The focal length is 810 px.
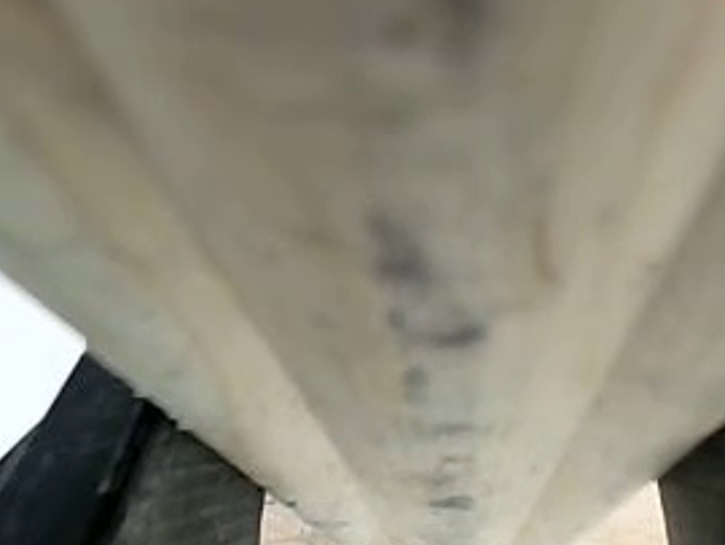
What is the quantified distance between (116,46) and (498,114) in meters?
0.02

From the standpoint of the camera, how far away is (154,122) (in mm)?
43

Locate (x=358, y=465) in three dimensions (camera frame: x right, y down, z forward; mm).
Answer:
(0, 17, 72)

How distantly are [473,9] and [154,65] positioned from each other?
0.02 m

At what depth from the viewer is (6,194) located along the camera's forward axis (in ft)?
0.16

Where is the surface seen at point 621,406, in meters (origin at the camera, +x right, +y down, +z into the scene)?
(0.020, 0.010, 0.062)

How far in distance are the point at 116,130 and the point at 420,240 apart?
0.02 metres

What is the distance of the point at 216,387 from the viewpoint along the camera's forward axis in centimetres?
6.3

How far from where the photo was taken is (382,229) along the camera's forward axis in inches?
1.80

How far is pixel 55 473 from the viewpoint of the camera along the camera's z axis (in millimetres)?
66

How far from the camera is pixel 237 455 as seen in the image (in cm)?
7.4

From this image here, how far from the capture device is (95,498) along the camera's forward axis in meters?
0.06

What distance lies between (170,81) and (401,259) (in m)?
0.02

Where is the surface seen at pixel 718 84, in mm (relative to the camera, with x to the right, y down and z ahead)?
(17, -9, 36)

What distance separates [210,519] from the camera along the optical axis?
0.07 m

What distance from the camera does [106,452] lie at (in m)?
0.07

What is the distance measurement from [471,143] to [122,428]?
4.1cm
